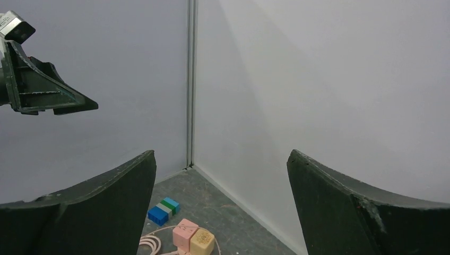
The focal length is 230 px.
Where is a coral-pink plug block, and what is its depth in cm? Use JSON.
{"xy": [183, 233], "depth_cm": 68.0}
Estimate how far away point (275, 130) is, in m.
0.741
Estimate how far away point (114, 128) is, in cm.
87.2
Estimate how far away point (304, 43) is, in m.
0.608
